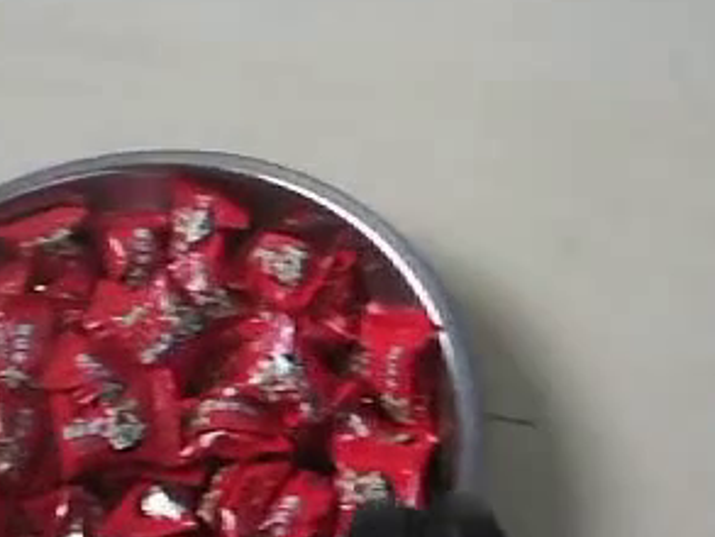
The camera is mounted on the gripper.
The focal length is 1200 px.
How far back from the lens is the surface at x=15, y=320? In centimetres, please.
41.3 cm
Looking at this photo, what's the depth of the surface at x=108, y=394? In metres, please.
0.392 m
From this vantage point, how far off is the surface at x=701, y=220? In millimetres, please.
436 mm
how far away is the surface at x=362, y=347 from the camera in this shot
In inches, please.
15.8 in
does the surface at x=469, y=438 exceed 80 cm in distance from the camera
No
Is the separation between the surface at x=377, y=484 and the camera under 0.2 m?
No
